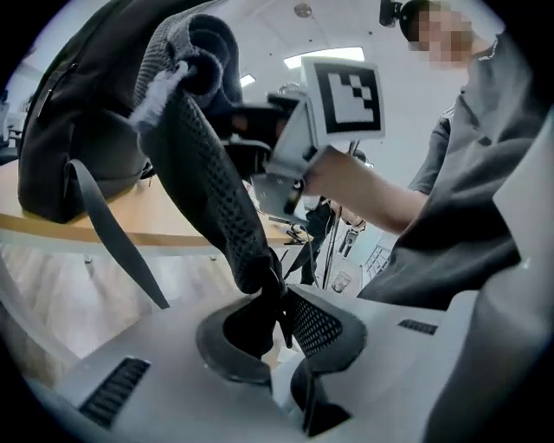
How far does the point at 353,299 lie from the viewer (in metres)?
0.07

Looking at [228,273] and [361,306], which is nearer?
[361,306]

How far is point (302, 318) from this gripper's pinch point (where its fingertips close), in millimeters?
36

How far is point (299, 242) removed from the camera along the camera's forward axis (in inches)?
21.92

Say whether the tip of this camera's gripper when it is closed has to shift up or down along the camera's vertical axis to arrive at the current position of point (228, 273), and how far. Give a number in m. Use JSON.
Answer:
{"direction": "down", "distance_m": 0.499}

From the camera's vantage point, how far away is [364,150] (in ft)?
11.47

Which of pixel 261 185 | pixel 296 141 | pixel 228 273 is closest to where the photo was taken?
pixel 296 141

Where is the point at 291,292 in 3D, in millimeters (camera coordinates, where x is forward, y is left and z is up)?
(95, -11, -56)

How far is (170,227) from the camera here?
207 millimetres

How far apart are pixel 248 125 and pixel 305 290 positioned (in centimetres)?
13.0

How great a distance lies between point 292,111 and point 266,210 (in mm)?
95

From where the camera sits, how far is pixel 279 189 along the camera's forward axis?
0.12 m

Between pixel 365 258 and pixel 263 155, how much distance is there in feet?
18.18

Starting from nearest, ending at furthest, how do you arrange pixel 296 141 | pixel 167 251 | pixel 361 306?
pixel 361 306 < pixel 296 141 < pixel 167 251

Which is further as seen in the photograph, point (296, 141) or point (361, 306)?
point (296, 141)

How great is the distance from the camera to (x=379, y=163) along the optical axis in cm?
337.3

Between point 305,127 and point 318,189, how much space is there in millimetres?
74

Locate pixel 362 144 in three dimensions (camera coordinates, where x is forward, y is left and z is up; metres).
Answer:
(3.451, -2.748, 2.506)

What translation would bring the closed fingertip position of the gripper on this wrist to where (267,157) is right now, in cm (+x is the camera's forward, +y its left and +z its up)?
(-1.7, 1.5, 10.2)

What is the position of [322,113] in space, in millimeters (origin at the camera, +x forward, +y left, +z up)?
(68, -29, 69)

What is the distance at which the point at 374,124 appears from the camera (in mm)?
71

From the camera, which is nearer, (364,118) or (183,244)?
(364,118)

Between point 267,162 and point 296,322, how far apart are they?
0.12m

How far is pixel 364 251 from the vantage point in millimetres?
4244

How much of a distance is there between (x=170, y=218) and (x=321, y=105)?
308 mm

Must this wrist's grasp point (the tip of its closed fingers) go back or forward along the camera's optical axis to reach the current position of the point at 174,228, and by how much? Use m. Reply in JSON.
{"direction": "forward", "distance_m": 0.100}

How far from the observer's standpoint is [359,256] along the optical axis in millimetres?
4314
